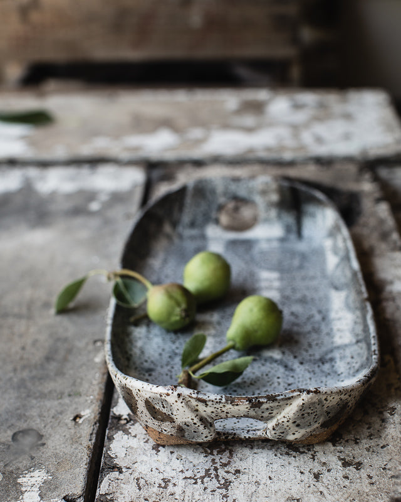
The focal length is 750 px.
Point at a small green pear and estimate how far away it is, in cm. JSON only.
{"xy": [255, 322], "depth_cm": 60.8}
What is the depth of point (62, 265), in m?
0.753
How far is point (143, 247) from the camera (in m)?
0.734
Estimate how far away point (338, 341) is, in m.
0.623
